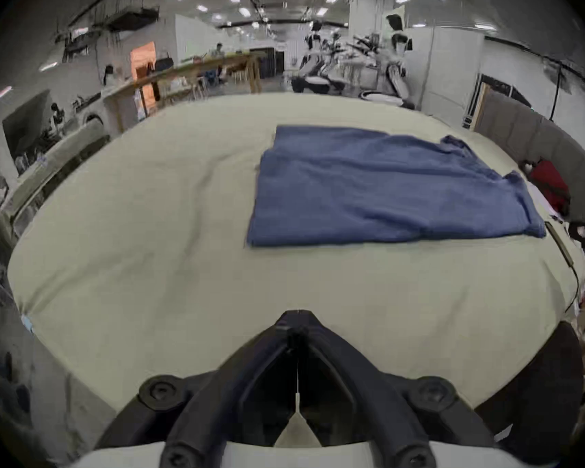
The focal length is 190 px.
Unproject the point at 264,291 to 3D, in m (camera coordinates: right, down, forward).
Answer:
(-0.021, 0.043, 0.140)

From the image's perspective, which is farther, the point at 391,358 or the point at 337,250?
the point at 337,250

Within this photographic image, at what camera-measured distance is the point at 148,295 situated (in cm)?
13.0

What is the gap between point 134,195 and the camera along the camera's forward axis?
0.744ft

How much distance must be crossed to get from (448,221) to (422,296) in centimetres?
11.8

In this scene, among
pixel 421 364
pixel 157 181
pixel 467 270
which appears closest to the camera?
pixel 421 364

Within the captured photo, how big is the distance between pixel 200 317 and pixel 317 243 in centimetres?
11.4

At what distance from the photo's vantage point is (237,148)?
313mm

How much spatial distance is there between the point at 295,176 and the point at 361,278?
153 millimetres

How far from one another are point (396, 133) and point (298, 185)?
0.392 m

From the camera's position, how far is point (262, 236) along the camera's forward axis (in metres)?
0.173

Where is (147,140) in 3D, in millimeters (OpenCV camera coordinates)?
(-413, -259, 409)

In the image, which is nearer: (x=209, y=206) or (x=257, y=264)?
(x=257, y=264)

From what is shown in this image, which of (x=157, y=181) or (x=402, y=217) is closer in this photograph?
(x=402, y=217)

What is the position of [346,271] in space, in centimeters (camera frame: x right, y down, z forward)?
(4.3, 3.1, 15.2)

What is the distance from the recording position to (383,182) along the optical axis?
0.243 metres

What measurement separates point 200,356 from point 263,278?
75 millimetres

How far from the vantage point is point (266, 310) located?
130mm

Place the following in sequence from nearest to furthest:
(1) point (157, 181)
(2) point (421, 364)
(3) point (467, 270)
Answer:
(2) point (421, 364) < (3) point (467, 270) < (1) point (157, 181)

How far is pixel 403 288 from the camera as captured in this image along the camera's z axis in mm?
139

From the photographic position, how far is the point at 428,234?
6.90 inches

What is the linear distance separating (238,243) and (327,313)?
9.7cm

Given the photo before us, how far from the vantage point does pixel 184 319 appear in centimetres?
12.0
